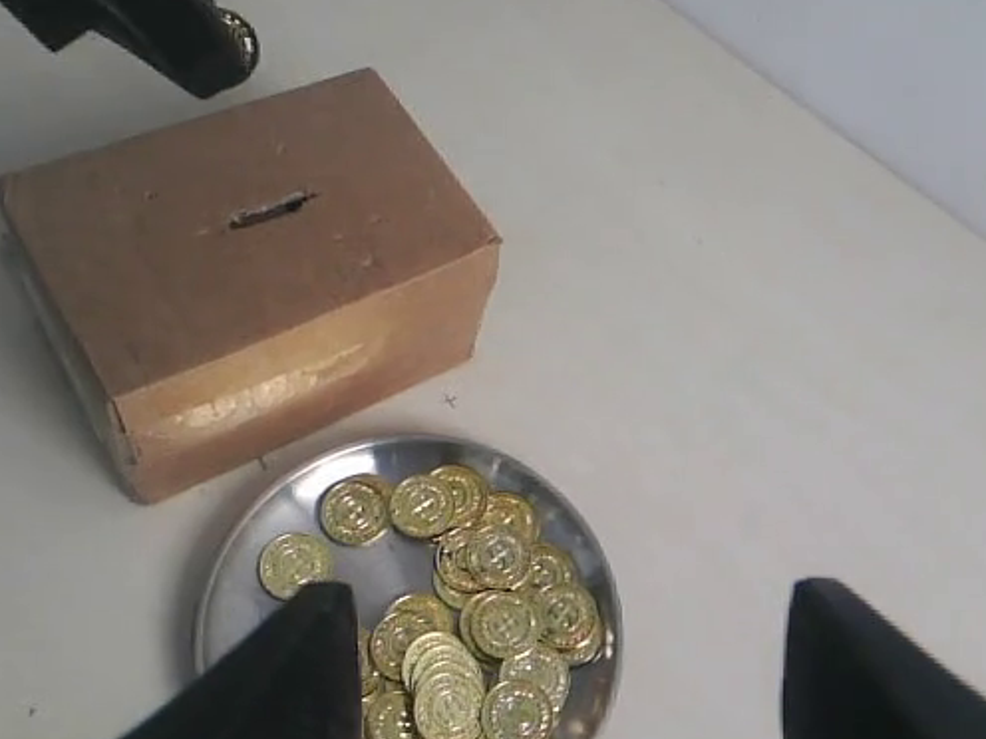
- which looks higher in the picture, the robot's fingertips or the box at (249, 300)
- The box at (249, 300) is higher in the picture.
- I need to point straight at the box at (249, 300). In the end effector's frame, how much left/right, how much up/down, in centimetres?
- In the gripper's own frame, pointing the fingers straight at the box at (249, 300) calls for a shift of 13.9 cm left and 4.6 cm down.
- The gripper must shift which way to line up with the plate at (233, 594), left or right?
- That's left.
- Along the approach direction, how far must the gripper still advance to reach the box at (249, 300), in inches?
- The box at (249, 300) is 12.8 in ahead.
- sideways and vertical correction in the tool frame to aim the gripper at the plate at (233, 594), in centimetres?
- It's 15.6 cm left and 18.6 cm down in the gripper's frame.
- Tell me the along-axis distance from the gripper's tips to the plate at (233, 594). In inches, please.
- Around 12.0 in to go.
